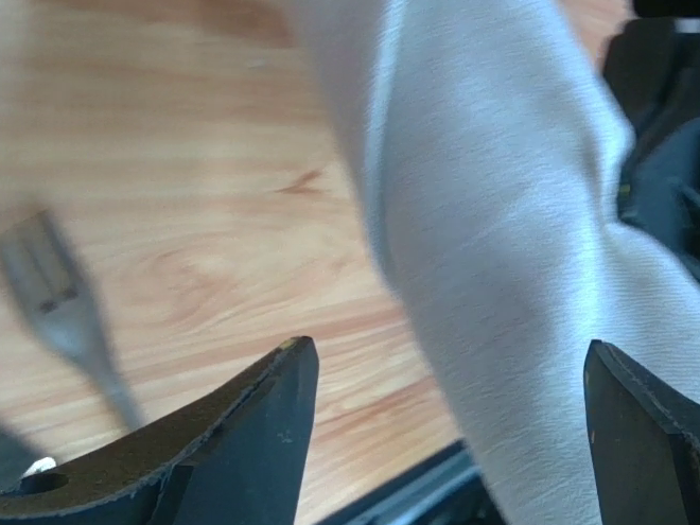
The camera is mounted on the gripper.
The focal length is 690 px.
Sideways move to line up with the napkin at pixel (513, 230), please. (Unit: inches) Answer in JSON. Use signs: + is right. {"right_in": 0.6}
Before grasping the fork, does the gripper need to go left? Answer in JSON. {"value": true}
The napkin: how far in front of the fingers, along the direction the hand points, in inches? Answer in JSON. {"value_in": 1.4}
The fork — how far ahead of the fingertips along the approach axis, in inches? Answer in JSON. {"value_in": 2.0}
